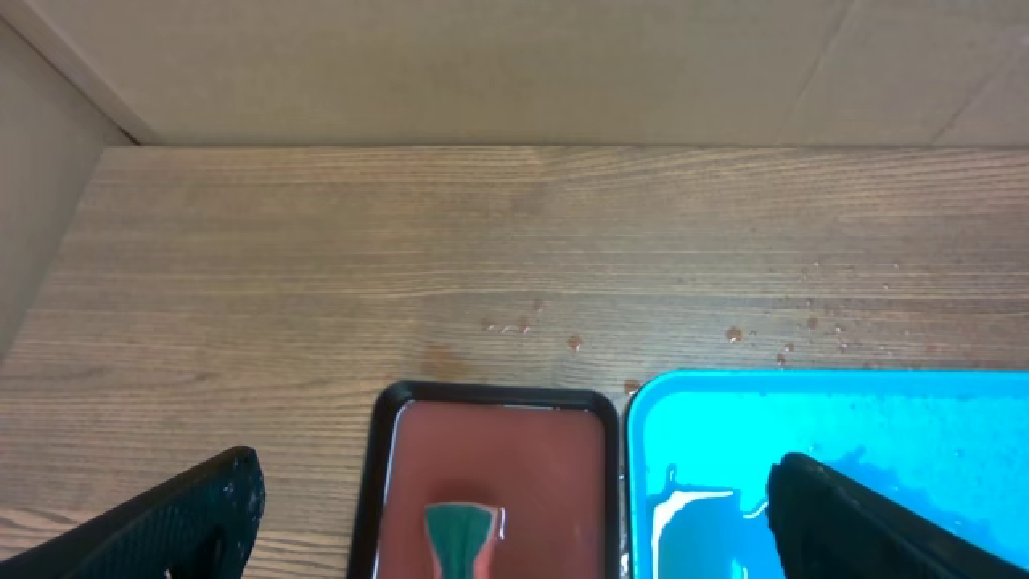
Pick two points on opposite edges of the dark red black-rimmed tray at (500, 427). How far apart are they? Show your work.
Real span ≈ 19.7 cm
Edge pixels: (360, 479), (619, 479)
Apparent span = 619 - 360 = 259 px
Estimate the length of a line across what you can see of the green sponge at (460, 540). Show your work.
Real span ≈ 4.6 cm
Edge pixels: (430, 540), (494, 540)
Apparent span = 494 - 430 = 64 px
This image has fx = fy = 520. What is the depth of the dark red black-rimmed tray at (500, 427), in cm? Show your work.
Distance = focal length · real span / apparent span = 520 · 19.7 / 259 = 39.6 cm
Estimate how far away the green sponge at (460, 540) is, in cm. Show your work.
Distance = focal length · real span / apparent span = 520 · 4.6 / 64 = 37.4 cm
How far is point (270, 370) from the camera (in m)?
0.47
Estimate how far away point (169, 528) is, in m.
0.07
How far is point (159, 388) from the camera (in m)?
0.47
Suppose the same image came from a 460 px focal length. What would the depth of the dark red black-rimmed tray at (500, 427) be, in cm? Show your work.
Distance = focal length · real span / apparent span = 460 · 19.7 / 259 = 35.0 cm
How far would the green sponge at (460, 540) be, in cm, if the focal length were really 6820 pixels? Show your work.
Distance = focal length · real span / apparent span = 6820 · 4.6 / 64 = 490.2 cm
